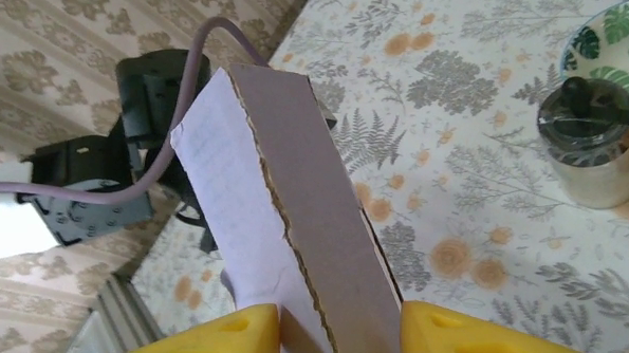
Input: For moving the jar to the leaf-patterned bowl located at (622, 45), state the direction in the image: up or down.
Output: Up.
Input: On which side of the gripper's jaws does the jar appear in the photo, left or right?
Output: Right.
Input: Horizontal centring check: should the leaf-patterned bowl located at (622, 45) move left or right, with the camera held still?
Output: Left.
